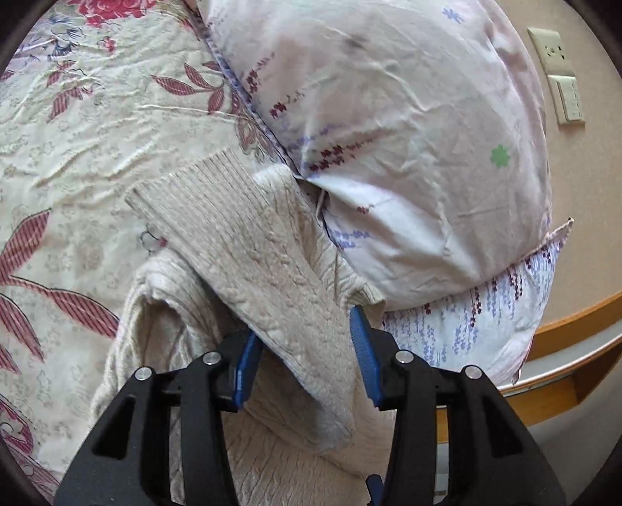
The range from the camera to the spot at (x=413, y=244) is 0.213 metres.
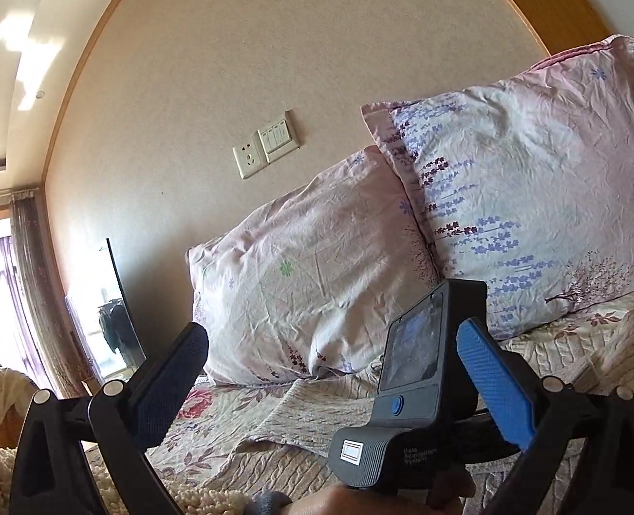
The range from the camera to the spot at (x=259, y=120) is 0.615 metres.
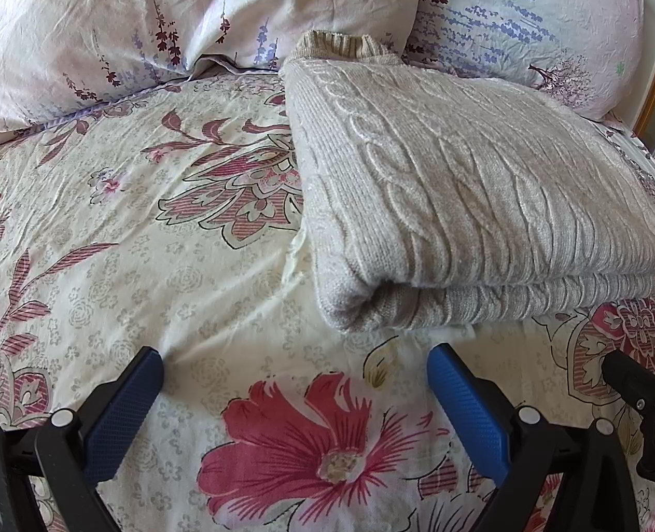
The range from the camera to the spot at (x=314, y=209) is 0.106 metres.
